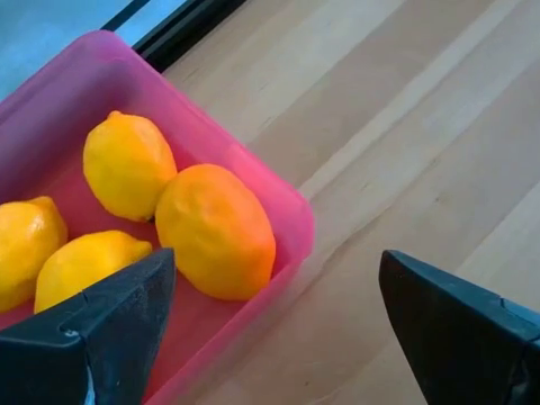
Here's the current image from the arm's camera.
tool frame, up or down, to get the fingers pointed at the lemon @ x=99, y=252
down
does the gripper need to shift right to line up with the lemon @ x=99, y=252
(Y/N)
N
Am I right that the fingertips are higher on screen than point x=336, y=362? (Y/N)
Y
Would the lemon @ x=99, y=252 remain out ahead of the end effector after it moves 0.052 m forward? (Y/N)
Y
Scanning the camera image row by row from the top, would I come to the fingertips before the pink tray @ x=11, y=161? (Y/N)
N
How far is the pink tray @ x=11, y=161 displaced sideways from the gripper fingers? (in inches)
left by 6.3 in
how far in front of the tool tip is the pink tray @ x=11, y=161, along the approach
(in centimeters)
13.3 cm
